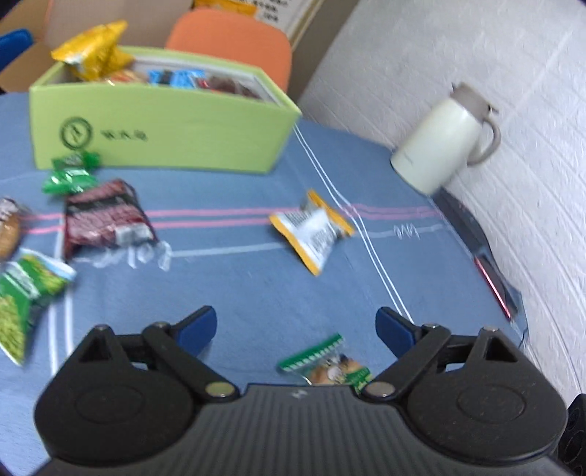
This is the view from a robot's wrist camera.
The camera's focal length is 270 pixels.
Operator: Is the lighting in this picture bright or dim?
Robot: Bright and fairly even
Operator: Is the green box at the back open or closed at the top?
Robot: The green box is open at the top.
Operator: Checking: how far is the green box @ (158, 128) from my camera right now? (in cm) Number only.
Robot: 21.3
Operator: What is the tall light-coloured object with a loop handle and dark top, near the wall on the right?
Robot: Kettle
